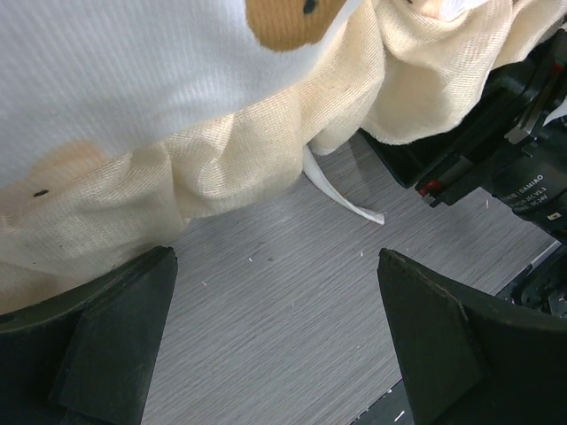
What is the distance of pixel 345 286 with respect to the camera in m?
0.275

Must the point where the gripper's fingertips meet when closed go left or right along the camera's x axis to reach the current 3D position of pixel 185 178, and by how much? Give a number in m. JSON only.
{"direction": "left", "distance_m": 0.024}

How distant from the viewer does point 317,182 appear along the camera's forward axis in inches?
10.11

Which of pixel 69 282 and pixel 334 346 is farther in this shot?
pixel 334 346

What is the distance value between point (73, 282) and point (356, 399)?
0.261m

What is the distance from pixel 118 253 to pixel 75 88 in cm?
5.3

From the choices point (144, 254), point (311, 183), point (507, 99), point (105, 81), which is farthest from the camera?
point (311, 183)

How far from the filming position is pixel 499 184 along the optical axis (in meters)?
0.194

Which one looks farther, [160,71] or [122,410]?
[122,410]

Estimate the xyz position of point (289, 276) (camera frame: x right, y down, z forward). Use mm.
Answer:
(4, 45, 253)

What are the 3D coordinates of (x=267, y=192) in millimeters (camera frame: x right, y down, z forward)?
(-5, -7, 111)

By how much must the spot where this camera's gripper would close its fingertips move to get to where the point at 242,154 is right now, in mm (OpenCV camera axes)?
(-9, -35, -50)

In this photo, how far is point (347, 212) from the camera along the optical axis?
27.1 cm

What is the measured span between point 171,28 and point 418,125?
4.59 inches

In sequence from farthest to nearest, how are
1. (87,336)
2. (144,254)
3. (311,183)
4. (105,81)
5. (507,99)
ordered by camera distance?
(311,183)
(507,99)
(144,254)
(87,336)
(105,81)

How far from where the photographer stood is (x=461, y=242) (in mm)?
329

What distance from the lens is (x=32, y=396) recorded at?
0.213ft

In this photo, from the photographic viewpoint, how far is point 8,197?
0.225 ft

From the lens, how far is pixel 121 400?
9.9 centimetres

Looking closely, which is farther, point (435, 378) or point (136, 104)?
point (435, 378)

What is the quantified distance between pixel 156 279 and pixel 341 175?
0.573 feet

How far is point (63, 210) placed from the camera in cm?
7.7

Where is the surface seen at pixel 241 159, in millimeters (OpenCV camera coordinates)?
(-12, -16, 100)

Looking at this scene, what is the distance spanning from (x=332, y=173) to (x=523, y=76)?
13.3cm

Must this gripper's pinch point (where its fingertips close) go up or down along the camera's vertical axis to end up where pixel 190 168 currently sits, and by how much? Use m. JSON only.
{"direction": "up", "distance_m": 0.031}

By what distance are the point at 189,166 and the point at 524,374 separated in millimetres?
87

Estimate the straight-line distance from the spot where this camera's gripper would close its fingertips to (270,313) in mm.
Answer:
112
